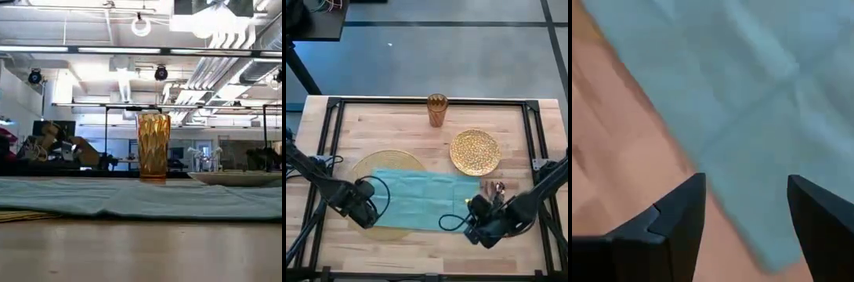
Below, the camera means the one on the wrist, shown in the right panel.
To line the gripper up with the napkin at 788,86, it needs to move 4.0 cm right.
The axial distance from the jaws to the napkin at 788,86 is 11.0 cm.
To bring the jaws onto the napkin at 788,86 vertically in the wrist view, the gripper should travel 2.6 cm up.
